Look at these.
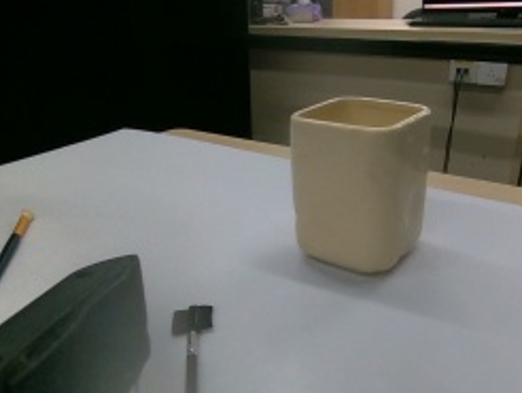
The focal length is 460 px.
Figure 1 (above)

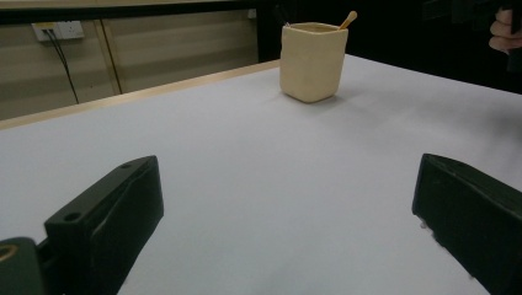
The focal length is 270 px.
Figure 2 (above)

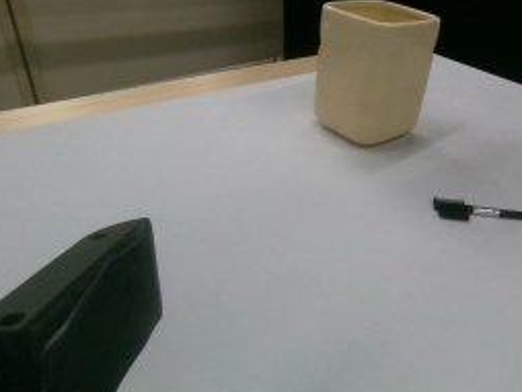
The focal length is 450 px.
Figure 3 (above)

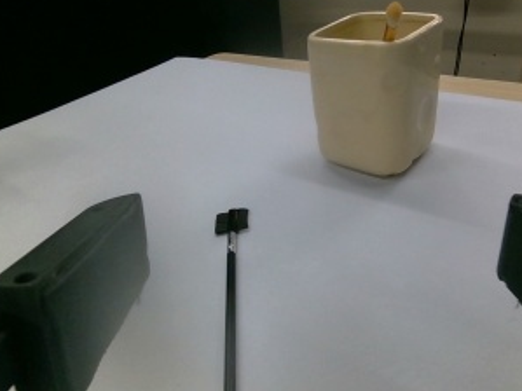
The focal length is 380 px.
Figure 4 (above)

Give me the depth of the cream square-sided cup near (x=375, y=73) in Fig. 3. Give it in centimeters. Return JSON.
{"answer_cm": 36.2}

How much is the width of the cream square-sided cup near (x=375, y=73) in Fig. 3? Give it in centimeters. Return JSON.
{"answer_cm": 10.1}

